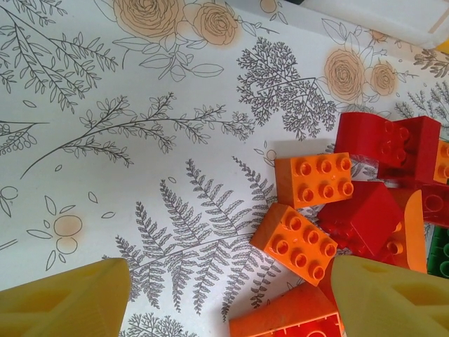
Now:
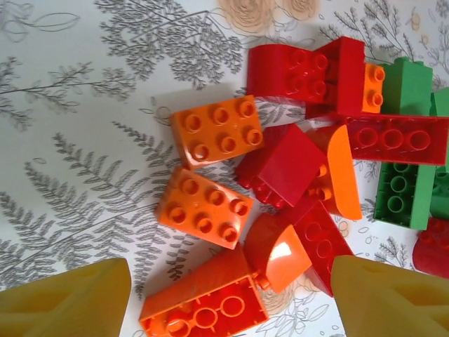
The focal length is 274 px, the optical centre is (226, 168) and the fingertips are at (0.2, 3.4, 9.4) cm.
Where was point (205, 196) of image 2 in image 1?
[304, 234]
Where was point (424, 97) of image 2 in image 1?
out of view
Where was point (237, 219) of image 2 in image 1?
[324, 258]
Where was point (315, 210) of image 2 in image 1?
[387, 262]
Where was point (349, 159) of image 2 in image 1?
[421, 220]
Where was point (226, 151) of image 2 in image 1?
[325, 197]
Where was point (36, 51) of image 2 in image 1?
[188, 90]
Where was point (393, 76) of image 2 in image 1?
out of view
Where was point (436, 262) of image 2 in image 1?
out of view
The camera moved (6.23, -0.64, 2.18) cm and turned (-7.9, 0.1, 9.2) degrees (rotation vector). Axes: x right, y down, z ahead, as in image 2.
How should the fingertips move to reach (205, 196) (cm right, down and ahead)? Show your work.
Same point in image 1: (304, 234)
Lens distortion: small
Corrected for the turn = (304, 234) rotated by (7.9, -0.1, -9.2) degrees = (308, 182)
Parallax in x = 308 - 205 = 103 px
Pixels from centre = 308 - 226 = 82 px
Depth = (focal length * move right - pixels from centre * move ahead) / parallax = (274 * 6.23 - 82 * 2.18) / 103 = (1707.02 - 178.76) / 103 = 1528.26 / 103 = 14.8 cm
Right of the camera = (x - centre x) * depth / focal length = (205 - 226) * 14.8 / 274 = -1.1 cm
Down from the camera = (y - centre y) * depth / focal length = (196 - 168) * 14.8 / 274 = 1.5 cm
Offset = (right, down, depth) - fingertips = (-1.1, 1.5, 14.8) - (0.2, 3.4, 9.4) = (-1.3, -1.9, 5.4) cm
Would closing now pinch that exact spot? no
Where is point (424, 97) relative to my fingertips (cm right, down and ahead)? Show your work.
Same point in image 1: out of view, so can't triangulate
Depth: about 19.5 cm
Right of the camera: about 14.3 cm
Down from the camera: about -5.2 cm
Offset = (right, down, depth) - fingertips = (14.3, -5.2, 19.5) - (0.2, 3.4, 9.4) = (14.1, -8.6, 10.1) cm
Would closing now pinch that exact spot? no
